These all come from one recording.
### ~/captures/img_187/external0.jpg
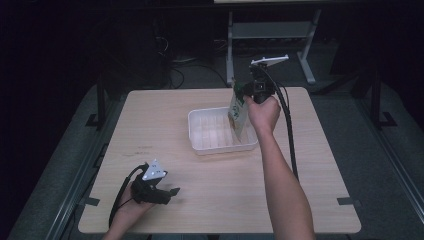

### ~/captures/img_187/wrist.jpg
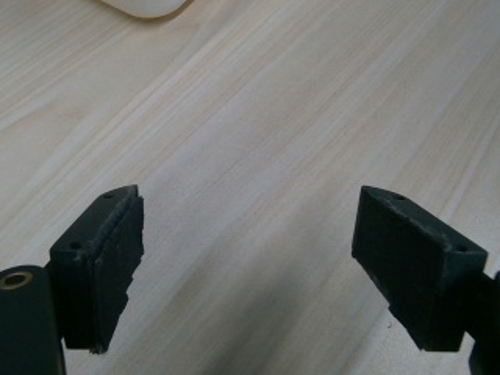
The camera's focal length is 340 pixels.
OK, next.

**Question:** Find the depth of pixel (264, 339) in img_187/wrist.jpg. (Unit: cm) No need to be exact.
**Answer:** 12 centimetres.

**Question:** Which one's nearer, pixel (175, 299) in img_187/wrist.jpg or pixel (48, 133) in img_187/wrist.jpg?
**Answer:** Pixel (175, 299) in img_187/wrist.jpg.

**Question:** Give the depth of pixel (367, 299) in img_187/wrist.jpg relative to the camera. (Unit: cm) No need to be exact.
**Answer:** 13 centimetres.

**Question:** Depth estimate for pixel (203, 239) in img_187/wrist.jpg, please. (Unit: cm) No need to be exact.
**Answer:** 13 centimetres.

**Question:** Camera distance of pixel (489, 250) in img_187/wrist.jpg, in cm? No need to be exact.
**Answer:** 14 centimetres.

